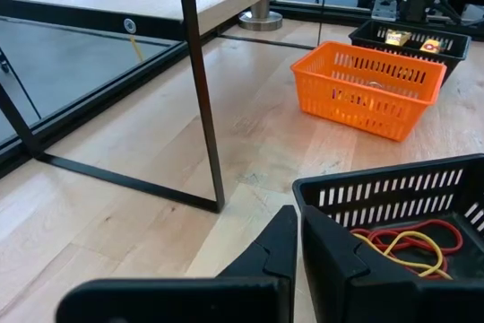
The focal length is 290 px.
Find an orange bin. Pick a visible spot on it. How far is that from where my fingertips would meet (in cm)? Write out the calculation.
Where the fingertips would meet: pixel (297, 215), depth ~ 11.0 cm
Orange bin: pixel (368, 89), depth ~ 29.3 cm
Forward = object depth - fingertip depth = 29.3 - 11.0 = 18.3 cm
Right of the fingertips ~ 9.0 cm
Down from the fingertips ~ -9.5 cm
Total distance = sqrt(forward**2 + right**2 + down**2) = sqrt(18.3**2 + 9.0**2 + (-9.5)**2) = 22.5 cm
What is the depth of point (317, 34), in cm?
59.8
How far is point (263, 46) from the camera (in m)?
0.538
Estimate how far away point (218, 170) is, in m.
0.215
